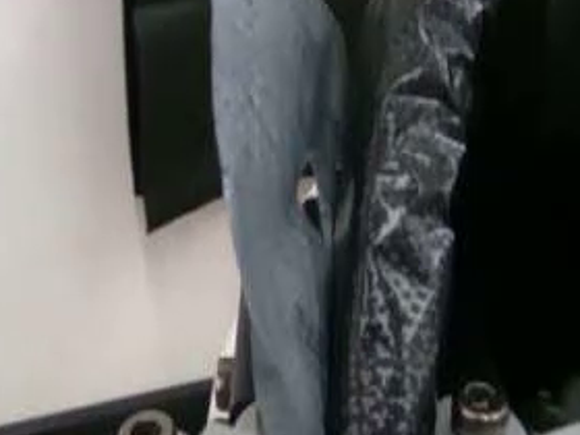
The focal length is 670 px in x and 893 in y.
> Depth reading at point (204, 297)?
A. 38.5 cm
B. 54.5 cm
B
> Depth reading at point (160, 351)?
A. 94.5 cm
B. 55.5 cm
B
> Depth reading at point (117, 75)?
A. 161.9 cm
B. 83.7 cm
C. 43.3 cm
C
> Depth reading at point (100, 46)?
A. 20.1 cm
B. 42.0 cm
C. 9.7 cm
B
